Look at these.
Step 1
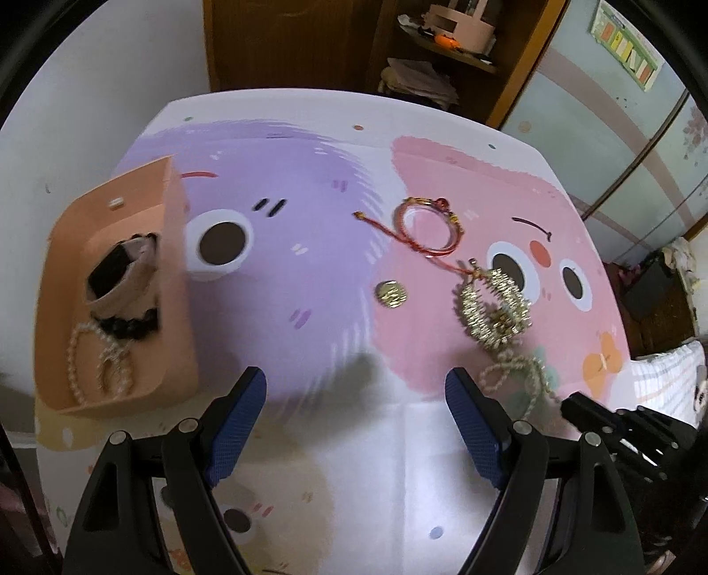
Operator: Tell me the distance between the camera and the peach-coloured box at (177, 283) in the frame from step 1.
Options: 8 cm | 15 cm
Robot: 15 cm
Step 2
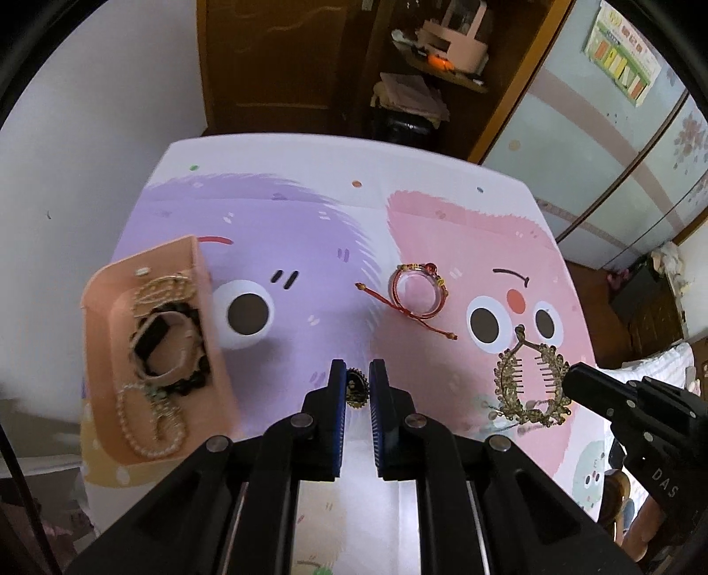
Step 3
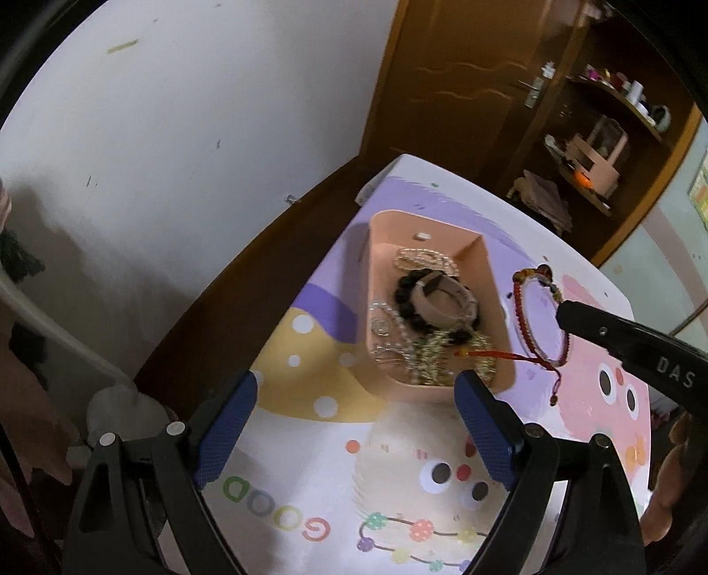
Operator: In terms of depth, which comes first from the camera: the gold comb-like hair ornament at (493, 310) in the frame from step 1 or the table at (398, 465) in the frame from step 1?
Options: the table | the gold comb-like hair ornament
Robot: the table
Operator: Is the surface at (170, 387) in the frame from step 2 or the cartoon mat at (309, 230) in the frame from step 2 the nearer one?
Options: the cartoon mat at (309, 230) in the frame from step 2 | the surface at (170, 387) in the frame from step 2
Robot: the surface at (170, 387) in the frame from step 2
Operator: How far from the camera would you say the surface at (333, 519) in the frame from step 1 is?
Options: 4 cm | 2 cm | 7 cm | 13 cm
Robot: 13 cm
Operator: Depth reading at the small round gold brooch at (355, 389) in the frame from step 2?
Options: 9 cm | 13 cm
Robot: 13 cm
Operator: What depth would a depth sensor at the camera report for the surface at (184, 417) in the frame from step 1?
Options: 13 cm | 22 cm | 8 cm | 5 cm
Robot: 13 cm
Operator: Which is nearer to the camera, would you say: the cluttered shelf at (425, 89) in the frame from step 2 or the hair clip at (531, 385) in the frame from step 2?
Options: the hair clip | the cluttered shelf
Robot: the hair clip
